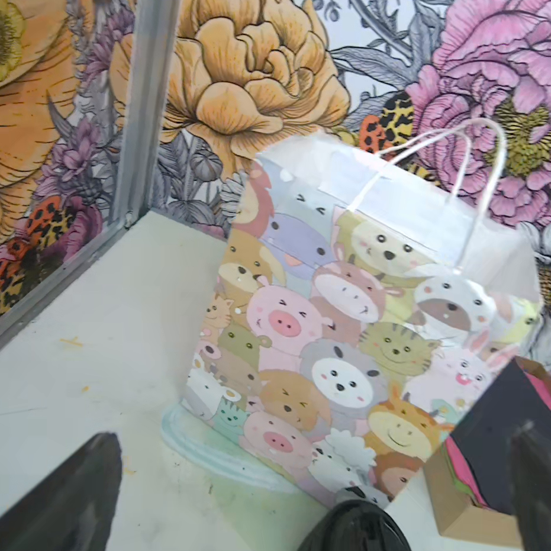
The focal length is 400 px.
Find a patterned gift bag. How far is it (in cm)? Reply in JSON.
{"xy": [356, 344], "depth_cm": 29.0}
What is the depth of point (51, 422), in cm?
33.8
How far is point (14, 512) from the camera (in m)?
0.071
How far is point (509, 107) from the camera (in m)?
0.502
